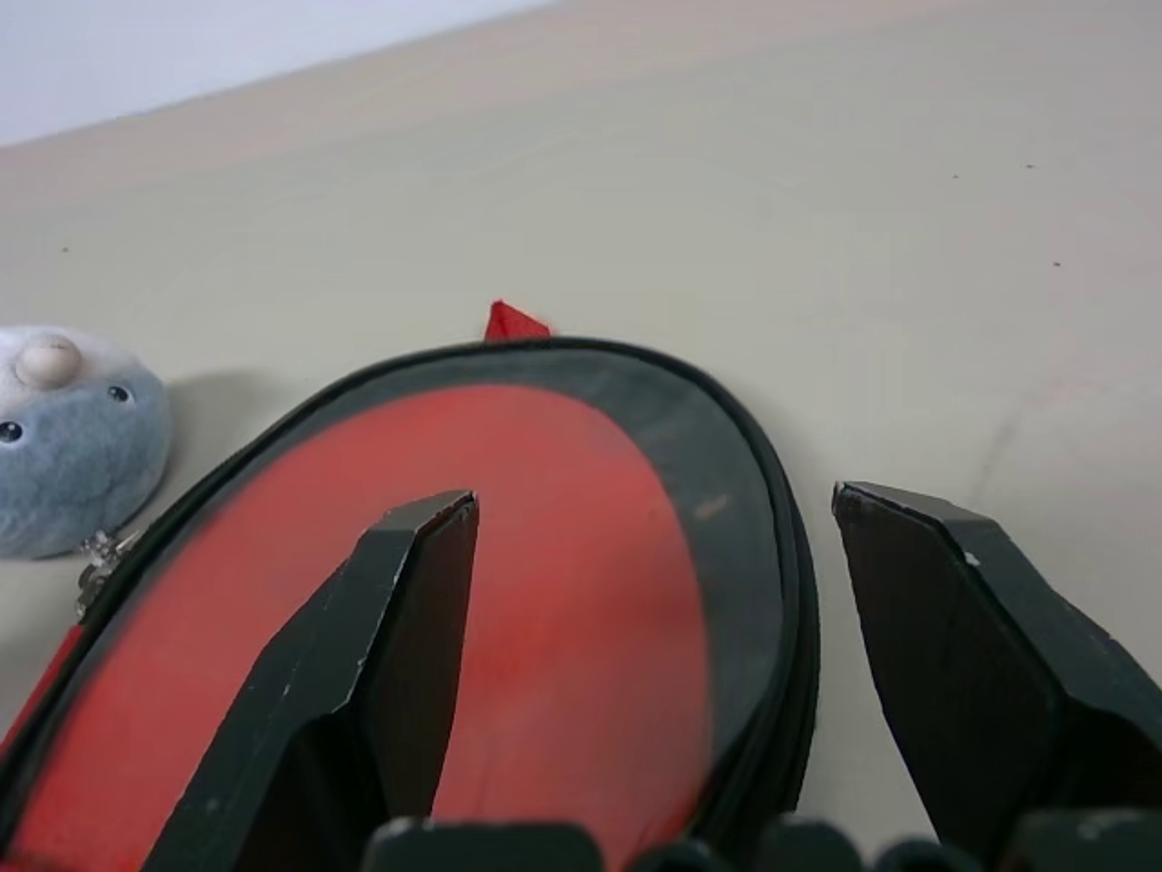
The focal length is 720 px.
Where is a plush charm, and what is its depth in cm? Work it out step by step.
Position in the image: (86, 426)
Endpoints: (86, 335), (86, 538)
Span in pixels = 538 - 335 = 203 px
Actual span: about 6.8 cm
Depth = focal length * actual span / span in pixels = 720 * 6.8 / 203 = 24.1 cm
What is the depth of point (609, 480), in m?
0.182
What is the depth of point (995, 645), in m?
0.066
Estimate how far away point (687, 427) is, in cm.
18.8
